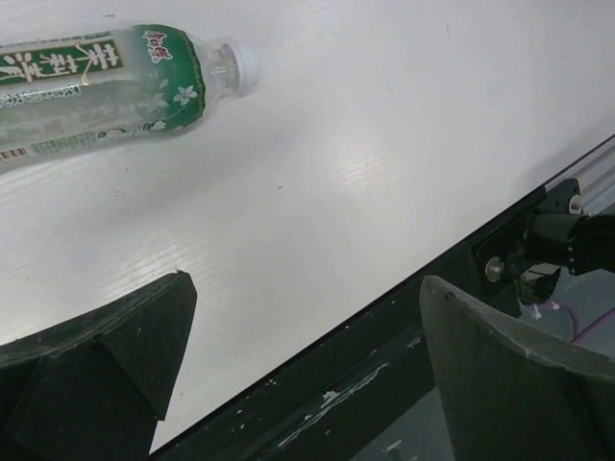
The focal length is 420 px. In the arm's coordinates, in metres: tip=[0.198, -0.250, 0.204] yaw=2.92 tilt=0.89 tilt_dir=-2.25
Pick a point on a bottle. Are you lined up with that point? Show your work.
Bottle: at (9, 103)
Where the gripper would land if it went straight down: (194, 229)
Error right in the image ~ -0.103 m
Error up in the image ~ 0.076 m
Image right, in the arm's axes = (cos(yaw), sin(yaw)) = (cos(2.92), sin(2.92)) = (-0.976, 0.220)
Image up, in the arm's axes = (-sin(yaw), cos(yaw)) = (-0.220, -0.976)
Move = error right * image right + error up * image up = -0.103 * (-0.976, 0.220) + 0.076 * (-0.220, -0.976) = (0.084, -0.097) m
Target = tip + move = (0.198, -0.250) + (0.084, -0.097) = (0.282, -0.347) m
Distance to move = sqrt(0.084**2 + (-0.097)**2) = 0.128 m
Lined up (within 0.02 m)? 0.128 >= 0.02, so no
